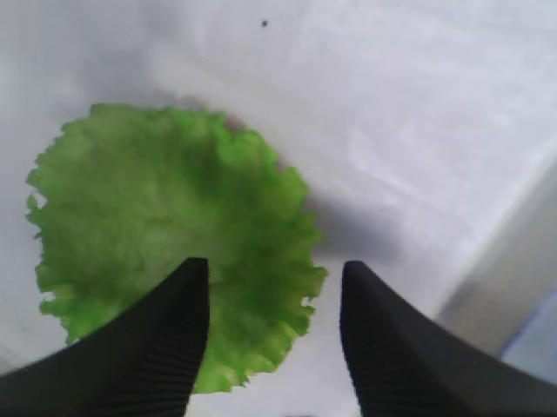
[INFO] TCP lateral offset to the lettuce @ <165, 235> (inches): 1.5 to the left
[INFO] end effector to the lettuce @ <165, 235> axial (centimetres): 2.4
